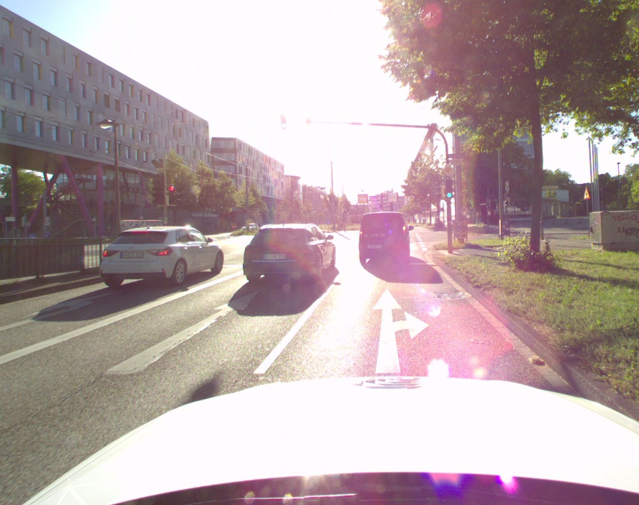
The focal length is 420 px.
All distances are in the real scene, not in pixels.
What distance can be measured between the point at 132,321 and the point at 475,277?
6.49 metres

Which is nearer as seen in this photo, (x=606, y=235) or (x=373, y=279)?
(x=373, y=279)

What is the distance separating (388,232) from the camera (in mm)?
13763

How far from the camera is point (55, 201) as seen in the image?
3379 inches

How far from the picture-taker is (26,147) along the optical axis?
5789 cm

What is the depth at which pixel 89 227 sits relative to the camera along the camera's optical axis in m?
69.8

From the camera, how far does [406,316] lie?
654 centimetres

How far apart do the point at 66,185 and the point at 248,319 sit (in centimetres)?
7758

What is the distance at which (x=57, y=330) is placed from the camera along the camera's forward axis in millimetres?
6757

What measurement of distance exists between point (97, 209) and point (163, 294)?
230 feet

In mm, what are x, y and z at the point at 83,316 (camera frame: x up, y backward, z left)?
(-990, -7614, 3732)

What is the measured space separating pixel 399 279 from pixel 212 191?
7537 centimetres

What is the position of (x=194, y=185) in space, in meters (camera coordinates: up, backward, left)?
(12.67, -82.10, 22.61)

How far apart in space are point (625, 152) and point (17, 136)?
6502 cm

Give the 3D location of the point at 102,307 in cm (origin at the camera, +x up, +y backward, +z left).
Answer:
(-94, -834, 379)

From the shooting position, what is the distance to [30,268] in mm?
10715

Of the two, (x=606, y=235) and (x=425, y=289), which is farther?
(x=606, y=235)

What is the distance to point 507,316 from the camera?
5.66 m

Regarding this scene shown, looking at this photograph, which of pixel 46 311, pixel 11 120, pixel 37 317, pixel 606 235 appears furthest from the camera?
pixel 11 120

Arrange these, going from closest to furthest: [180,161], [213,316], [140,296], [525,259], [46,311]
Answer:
1. [213,316]
2. [46,311]
3. [140,296]
4. [525,259]
5. [180,161]

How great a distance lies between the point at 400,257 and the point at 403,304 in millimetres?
6937

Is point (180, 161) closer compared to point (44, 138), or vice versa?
point (44, 138)

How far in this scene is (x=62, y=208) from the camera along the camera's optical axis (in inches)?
2978
